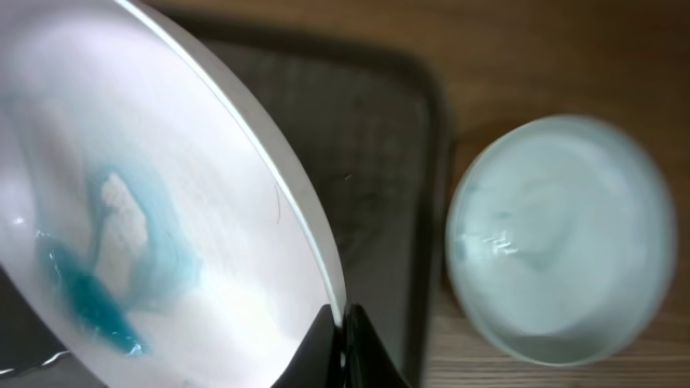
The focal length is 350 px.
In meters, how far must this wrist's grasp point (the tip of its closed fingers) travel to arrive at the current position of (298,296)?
0.026

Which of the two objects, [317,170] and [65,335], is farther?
[317,170]

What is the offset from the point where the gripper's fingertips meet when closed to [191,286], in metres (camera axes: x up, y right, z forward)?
(-0.002, -0.059, 0.042)

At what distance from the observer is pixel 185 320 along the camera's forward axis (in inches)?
5.52

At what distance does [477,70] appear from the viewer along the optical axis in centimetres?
28.2

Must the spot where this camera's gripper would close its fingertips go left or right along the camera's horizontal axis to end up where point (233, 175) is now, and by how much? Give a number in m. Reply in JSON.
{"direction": "left", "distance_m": 0.035}

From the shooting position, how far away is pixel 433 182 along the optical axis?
0.880 ft

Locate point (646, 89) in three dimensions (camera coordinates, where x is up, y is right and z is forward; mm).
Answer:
(91, 270, 307)

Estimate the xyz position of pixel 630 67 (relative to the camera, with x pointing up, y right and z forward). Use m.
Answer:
(0.111, 0.255, 0.306)

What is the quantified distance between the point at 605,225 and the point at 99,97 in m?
0.351

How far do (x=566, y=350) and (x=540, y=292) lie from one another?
4.5cm

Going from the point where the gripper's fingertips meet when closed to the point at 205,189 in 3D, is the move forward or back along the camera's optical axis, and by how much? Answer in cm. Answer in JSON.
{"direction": "forward", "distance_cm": 2.5}

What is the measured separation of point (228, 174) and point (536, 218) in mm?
254

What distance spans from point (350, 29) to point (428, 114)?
0.088 metres

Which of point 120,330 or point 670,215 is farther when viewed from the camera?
point 670,215

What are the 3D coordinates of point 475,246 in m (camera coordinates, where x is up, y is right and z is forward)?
(-0.041, 0.103, 0.268)

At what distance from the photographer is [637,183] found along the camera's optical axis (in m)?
0.292

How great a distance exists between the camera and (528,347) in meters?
0.263

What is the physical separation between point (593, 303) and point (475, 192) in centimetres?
13.9

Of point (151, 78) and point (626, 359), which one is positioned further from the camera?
point (626, 359)

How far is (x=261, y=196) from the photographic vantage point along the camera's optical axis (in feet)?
0.360

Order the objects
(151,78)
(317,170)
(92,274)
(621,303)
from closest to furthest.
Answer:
(151,78)
(92,274)
(317,170)
(621,303)

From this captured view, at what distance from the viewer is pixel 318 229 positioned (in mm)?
94

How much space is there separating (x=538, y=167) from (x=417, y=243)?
0.381 feet

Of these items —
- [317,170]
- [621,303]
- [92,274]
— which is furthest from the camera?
[621,303]

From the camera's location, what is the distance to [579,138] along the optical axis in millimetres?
280

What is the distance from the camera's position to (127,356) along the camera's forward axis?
14.8cm
